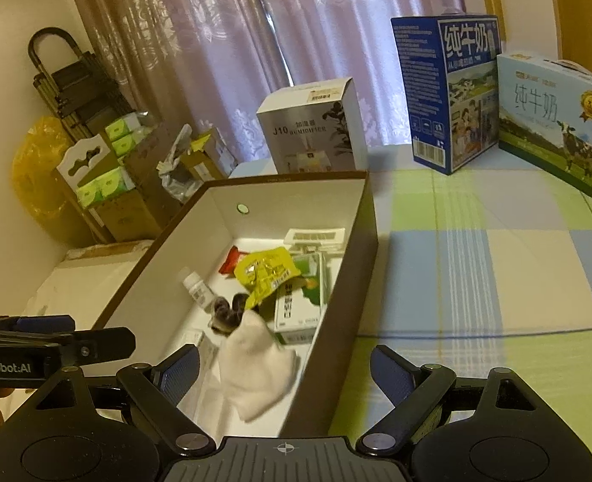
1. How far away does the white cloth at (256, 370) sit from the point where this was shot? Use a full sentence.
The white cloth at (256, 370) is at a depth of 29.5 cm.
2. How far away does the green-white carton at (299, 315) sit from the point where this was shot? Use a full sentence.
The green-white carton at (299, 315) is at a depth of 33.6 cm.
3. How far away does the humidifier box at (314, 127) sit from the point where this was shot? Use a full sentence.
The humidifier box at (314, 127) is at a depth of 44.1 cm.
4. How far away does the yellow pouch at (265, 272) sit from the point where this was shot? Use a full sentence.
The yellow pouch at (265, 272) is at a depth of 39.1 cm.
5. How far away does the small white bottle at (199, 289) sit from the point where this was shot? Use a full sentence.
The small white bottle at (199, 289) is at a depth of 40.2 cm.
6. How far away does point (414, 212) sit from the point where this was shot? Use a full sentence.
Point (414, 212) is at a depth of 46.2 cm.
